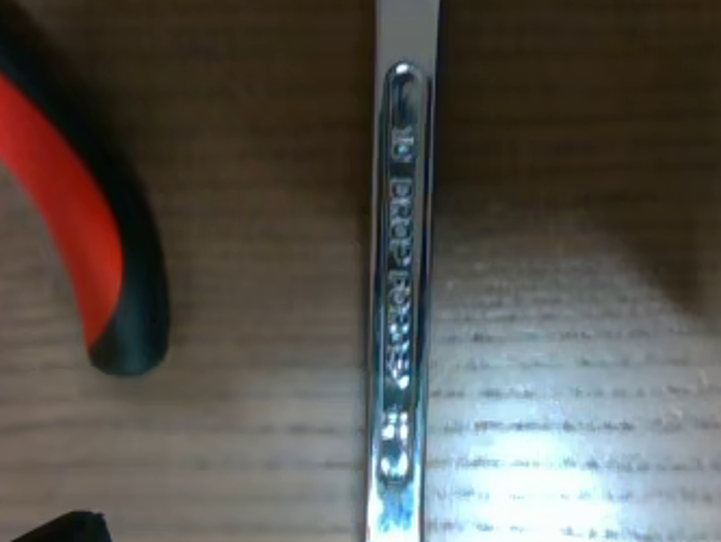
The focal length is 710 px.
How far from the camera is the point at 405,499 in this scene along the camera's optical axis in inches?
4.81

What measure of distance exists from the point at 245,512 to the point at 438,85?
86mm

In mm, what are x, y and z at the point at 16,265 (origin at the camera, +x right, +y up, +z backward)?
(-58, 1, -129)

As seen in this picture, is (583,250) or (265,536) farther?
(265,536)

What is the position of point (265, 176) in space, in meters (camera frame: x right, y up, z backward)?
(-0.015, 0.015, -0.120)

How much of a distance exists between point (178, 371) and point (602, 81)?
0.088 metres

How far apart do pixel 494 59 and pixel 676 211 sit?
39 millimetres

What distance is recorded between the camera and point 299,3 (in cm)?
11.2

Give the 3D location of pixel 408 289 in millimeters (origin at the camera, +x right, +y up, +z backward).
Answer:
(8, -3, -112)

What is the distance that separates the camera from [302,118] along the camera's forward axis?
0.117 metres

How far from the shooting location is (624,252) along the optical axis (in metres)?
0.116

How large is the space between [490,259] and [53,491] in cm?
9.3

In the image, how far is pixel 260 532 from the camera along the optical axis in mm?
137

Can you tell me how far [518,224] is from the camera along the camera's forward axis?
11.7 centimetres

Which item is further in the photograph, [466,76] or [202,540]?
[202,540]

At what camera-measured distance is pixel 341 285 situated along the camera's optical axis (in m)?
0.123

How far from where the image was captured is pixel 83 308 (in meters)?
0.117

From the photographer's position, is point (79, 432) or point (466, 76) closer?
point (466, 76)

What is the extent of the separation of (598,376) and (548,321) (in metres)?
0.014

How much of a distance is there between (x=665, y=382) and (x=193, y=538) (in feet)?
0.310

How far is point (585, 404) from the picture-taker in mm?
123
